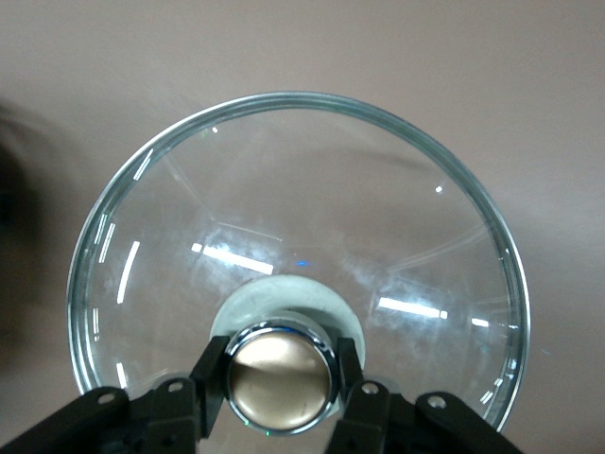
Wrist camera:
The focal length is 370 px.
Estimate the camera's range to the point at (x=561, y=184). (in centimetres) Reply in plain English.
Along the camera's viewing axis, the point at (x=561, y=184) is 32.8 cm out.

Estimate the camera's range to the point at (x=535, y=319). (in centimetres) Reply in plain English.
Along the camera's viewing axis, the point at (x=535, y=319) is 34.8 cm out.

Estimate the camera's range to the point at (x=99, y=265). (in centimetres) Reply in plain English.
Along the camera's viewing axis, the point at (x=99, y=265) is 20.6 cm out.

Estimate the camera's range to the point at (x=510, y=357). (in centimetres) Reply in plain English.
Along the camera's viewing axis, the point at (x=510, y=357) is 19.9 cm out.

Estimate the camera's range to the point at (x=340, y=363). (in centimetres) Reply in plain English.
Along the camera's viewing axis, the point at (x=340, y=363) is 14.0 cm out.

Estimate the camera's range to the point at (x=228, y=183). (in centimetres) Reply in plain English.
Along the camera's viewing axis, the point at (x=228, y=183) is 31.2 cm out.

